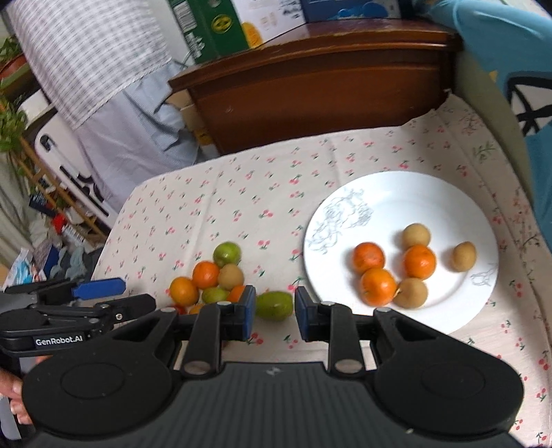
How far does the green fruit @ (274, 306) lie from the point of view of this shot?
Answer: About 22.4cm
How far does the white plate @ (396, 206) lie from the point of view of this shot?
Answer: About 26.9cm
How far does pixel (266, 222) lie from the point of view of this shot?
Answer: About 31.9cm
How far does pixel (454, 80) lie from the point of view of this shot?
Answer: About 26.7cm
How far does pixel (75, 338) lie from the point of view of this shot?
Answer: About 11.9cm
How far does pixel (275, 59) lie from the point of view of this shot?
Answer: About 32.0cm
